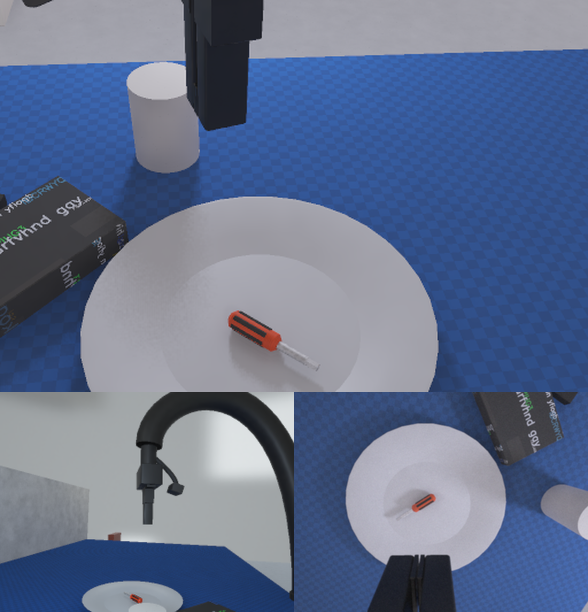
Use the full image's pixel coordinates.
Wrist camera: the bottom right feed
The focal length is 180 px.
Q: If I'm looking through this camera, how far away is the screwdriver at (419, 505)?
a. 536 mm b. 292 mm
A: b
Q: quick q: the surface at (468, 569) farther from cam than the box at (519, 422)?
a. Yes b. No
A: a
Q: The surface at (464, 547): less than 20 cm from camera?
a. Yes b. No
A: b
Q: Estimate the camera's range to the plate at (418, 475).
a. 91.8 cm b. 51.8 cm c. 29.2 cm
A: c
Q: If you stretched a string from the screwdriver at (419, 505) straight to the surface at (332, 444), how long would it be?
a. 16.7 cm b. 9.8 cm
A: a
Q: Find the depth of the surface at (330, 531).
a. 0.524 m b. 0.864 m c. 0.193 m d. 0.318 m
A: d
